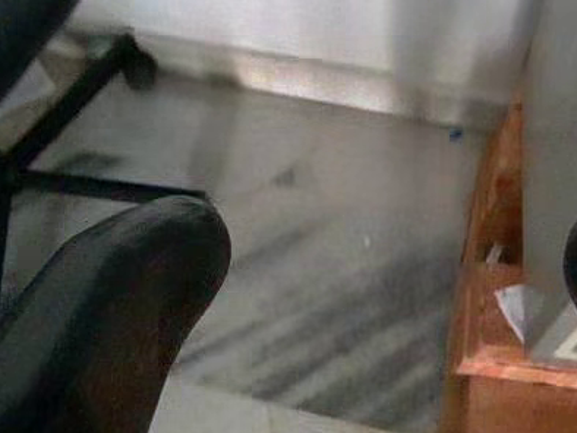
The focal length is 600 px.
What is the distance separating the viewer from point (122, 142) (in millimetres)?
982

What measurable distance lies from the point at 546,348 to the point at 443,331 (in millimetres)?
289

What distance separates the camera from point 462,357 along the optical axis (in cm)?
64.6

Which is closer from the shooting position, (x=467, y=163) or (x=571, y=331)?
(x=571, y=331)

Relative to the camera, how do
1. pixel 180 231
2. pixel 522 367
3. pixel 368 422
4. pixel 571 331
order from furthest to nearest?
pixel 368 422, pixel 522 367, pixel 571 331, pixel 180 231

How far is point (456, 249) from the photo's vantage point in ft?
2.748

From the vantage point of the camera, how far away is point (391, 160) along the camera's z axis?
2.985 feet

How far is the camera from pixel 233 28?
2.992 feet

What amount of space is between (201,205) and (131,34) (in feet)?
3.190

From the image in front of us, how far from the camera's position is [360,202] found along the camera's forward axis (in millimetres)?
886

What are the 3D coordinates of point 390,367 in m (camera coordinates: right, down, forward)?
(0.133, 0.197, 0.773)

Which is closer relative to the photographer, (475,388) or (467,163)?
(475,388)

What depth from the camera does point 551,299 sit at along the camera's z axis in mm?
464

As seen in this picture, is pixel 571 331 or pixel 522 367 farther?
pixel 522 367

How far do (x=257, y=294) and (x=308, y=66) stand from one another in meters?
0.359

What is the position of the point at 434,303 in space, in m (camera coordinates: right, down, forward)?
(0.199, 0.119, 0.807)

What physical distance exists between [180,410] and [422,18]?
60.3 cm

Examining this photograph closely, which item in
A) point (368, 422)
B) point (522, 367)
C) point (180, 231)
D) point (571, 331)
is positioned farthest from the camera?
point (368, 422)

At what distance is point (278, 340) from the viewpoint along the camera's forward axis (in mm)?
811

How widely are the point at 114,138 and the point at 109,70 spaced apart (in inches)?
4.19

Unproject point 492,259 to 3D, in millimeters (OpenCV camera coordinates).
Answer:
(274, 58, 782)

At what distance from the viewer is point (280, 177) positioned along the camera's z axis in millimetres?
922
